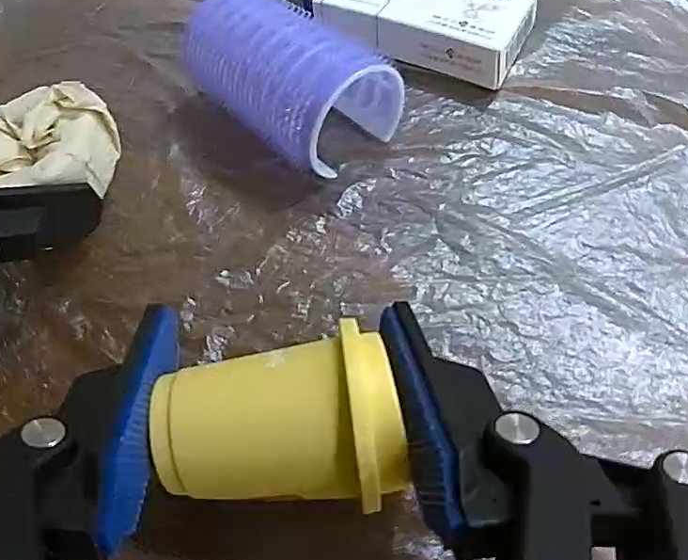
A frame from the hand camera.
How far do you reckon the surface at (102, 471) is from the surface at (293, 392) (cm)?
3.6 cm.
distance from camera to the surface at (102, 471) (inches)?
2.9 in.
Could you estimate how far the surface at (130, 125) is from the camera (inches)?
7.9 in.
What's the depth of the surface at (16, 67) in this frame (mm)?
233 mm.
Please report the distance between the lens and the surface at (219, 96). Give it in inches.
7.1 in.
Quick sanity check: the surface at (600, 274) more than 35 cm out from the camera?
No.
